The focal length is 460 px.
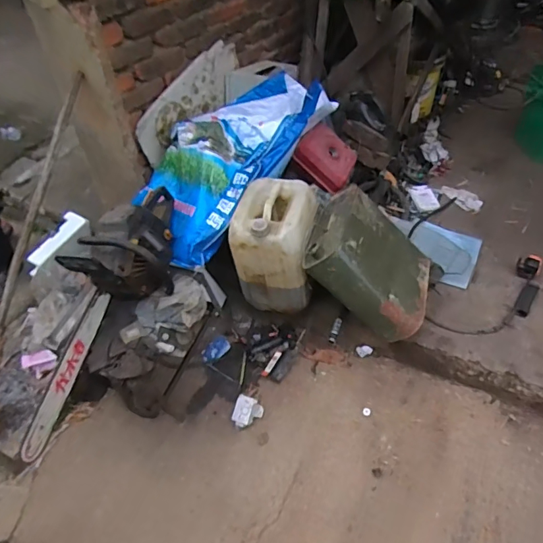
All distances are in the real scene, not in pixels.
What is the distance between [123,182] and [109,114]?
259 millimetres

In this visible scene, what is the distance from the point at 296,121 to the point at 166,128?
1.572ft

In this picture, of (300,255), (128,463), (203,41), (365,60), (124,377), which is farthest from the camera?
(365,60)

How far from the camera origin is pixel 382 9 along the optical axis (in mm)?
1647

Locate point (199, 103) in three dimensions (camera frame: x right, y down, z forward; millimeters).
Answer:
(-274, -636, 1740)

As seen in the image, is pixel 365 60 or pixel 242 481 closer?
pixel 242 481

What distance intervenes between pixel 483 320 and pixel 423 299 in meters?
0.256

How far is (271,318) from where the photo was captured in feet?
5.578

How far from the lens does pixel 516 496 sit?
4.100 ft

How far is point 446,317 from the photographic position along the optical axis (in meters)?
1.533

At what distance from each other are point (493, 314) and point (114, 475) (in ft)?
4.429

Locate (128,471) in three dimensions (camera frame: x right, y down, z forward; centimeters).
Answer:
(-46.7, 65.1, 149.4)

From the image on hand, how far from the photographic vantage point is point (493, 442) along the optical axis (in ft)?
4.414

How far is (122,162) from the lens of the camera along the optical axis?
162.4 centimetres

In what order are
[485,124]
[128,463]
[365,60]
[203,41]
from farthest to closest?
[485,124] > [365,60] > [203,41] > [128,463]

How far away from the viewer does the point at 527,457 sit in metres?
1.307

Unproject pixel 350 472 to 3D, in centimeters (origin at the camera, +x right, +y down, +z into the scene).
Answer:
(23.4, 59.3, 135.0)

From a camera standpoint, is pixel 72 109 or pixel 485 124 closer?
pixel 72 109

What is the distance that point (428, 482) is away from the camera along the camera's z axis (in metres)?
1.295

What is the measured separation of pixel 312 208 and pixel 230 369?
64.0 cm

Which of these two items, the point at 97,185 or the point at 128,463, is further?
the point at 97,185

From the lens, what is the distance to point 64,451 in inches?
61.79

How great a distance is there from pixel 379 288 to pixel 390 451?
1.626ft
